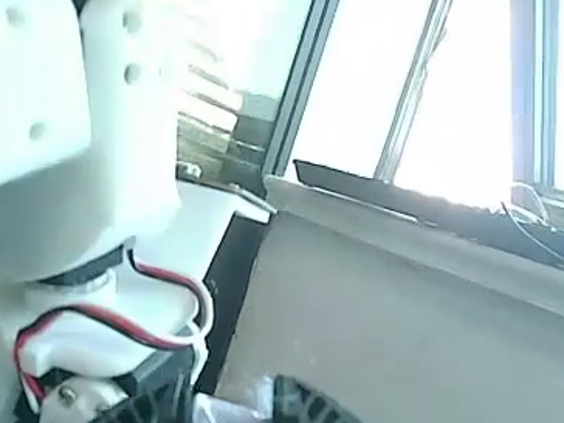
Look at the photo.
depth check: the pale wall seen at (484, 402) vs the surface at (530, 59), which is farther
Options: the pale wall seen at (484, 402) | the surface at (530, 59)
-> the surface at (530, 59)
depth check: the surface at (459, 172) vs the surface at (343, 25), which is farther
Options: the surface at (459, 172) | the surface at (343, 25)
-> the surface at (459, 172)
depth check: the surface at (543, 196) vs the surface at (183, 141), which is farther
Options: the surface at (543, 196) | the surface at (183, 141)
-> the surface at (543, 196)
